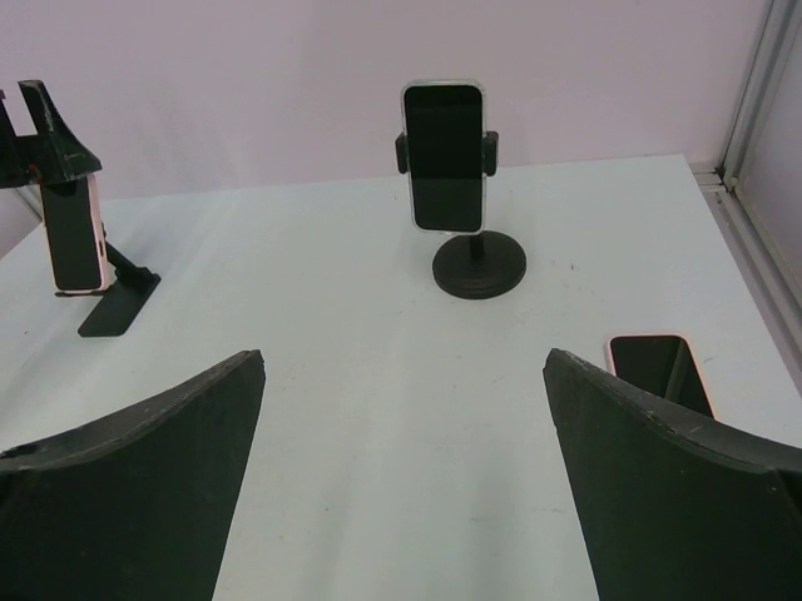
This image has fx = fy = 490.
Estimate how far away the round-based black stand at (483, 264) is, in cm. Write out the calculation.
Actual size: about 10.8 cm
Opposite edges: (434, 273), (526, 258)
Size in the image = sqrt((526 - 434)^2 + (273 - 258)^2) = 93 px
Depth = focal length * actual size / size in the image = 490 * 10.8 / 93 = 56.9 cm
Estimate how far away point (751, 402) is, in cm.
41.3
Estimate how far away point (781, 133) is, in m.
0.58
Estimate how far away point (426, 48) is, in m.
0.64
